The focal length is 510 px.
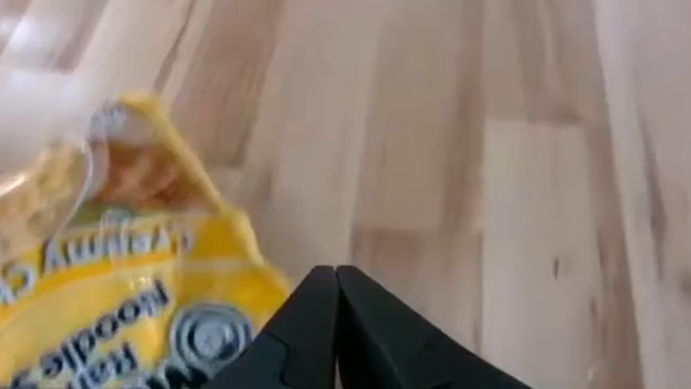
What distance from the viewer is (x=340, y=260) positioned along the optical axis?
172 millimetres

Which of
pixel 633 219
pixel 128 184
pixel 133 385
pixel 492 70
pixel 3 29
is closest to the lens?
pixel 133 385

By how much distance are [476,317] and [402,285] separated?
24 mm

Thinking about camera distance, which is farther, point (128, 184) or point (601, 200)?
point (601, 200)

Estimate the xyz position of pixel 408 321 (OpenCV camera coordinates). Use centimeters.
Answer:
(0.9, 1.9, 7.9)

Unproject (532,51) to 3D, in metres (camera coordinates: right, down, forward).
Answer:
(0.074, -0.057, 0.213)

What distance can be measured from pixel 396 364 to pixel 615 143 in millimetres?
157

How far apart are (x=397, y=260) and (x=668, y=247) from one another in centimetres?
8.4

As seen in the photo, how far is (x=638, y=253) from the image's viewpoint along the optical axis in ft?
0.556

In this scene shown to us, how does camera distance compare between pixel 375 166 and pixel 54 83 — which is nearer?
pixel 375 166

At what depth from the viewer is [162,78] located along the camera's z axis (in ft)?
0.711

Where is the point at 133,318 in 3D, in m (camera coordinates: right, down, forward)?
(-0.058, 0.034, 0.134)

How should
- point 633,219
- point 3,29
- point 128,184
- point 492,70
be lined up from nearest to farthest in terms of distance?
1. point 128,184
2. point 633,219
3. point 492,70
4. point 3,29

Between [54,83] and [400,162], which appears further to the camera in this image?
[54,83]

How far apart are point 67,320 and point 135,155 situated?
5.3cm

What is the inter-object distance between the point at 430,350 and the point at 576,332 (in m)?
0.106

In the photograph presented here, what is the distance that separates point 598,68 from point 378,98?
0.277 ft

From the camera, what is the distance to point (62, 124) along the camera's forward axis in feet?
0.678

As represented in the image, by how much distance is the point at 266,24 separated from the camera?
22.9 centimetres

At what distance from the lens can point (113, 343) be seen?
0.130 m

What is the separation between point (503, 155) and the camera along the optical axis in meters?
0.190

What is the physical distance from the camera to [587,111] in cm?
19.7

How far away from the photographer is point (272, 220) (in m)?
0.180
